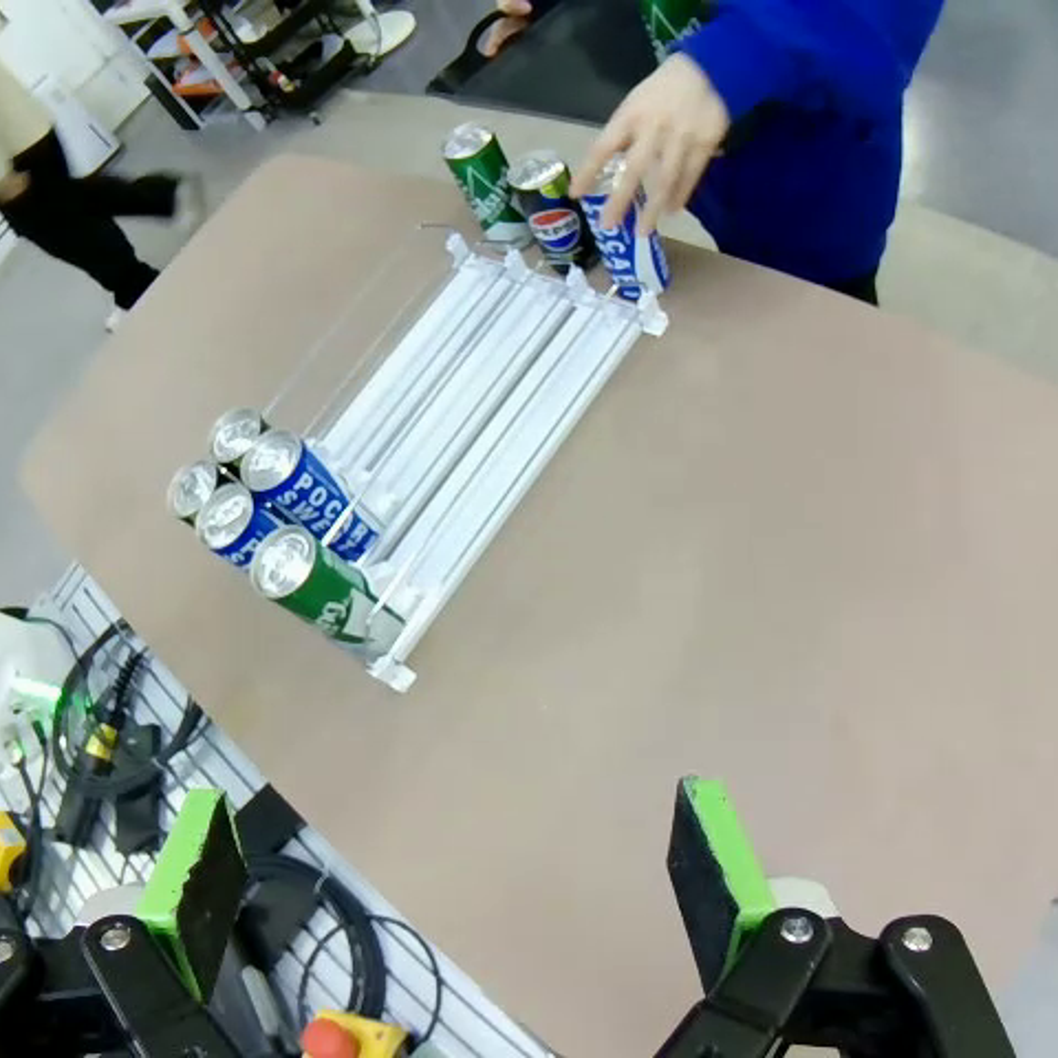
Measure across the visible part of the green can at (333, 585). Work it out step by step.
Actual size ≈ 4.8 cm
Edge pixels: (306, 621), (349, 565)
Size in the image = √((349 - 306)² + (621 - 565)²) = 71 px
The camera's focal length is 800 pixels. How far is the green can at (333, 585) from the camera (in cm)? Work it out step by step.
Depth = focal length · actual size / size in the image = 800 · 4.8 / 71 = 54.1 cm
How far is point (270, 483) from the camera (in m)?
0.552
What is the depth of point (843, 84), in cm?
51.5
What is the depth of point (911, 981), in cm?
7.7
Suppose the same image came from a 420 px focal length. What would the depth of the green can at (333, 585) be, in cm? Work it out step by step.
Depth = focal length · actual size / size in the image = 420 · 4.8 / 71 = 28.4 cm
